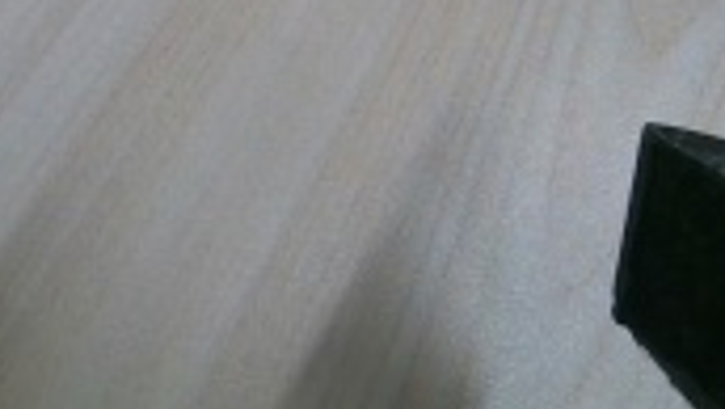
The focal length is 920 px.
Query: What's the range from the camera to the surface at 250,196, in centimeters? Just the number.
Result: 12.8
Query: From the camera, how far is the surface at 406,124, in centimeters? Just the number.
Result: 13.8
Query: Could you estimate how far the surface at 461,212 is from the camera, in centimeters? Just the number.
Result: 13.6
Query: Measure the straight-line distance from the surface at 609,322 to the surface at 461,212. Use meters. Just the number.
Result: 0.025
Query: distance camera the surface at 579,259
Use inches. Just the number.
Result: 5.5
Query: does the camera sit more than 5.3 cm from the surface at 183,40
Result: Yes.
